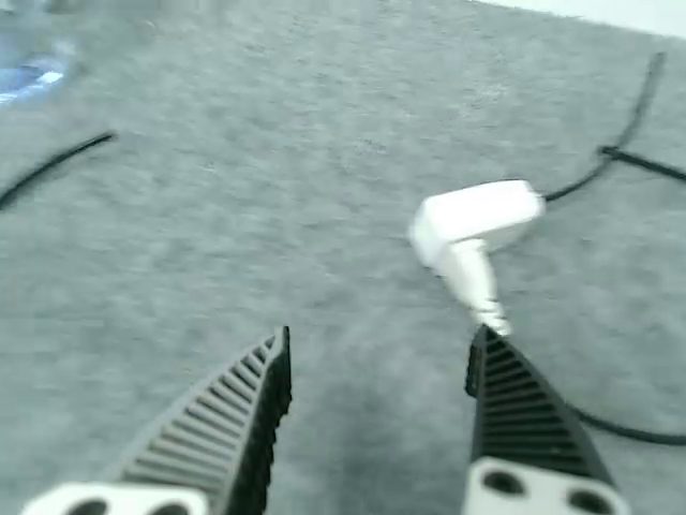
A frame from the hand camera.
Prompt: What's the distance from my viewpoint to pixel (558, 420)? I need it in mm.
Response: Approx. 89 millimeters.

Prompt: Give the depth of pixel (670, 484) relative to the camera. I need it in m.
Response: Approx. 0.167 meters.

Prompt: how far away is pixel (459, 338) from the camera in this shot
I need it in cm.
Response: Approx. 19.5 centimeters.

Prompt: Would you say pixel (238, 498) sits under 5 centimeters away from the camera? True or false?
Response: False.

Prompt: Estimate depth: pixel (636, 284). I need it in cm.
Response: Approx. 20.3 centimeters.

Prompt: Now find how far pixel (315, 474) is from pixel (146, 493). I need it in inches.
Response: Approx. 4.1 inches.

